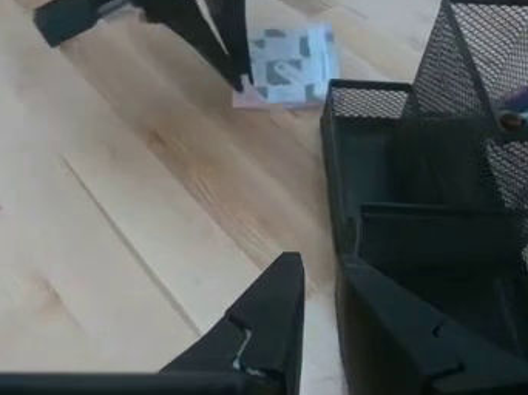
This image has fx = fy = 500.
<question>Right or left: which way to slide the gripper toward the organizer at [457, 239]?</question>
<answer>right</answer>
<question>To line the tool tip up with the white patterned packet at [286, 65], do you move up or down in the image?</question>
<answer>up</answer>
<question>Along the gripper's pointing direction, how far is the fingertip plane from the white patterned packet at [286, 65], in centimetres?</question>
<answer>26.7</answer>
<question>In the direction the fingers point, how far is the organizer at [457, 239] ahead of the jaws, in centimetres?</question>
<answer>12.6</answer>
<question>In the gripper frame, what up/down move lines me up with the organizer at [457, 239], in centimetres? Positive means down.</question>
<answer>5.6</answer>
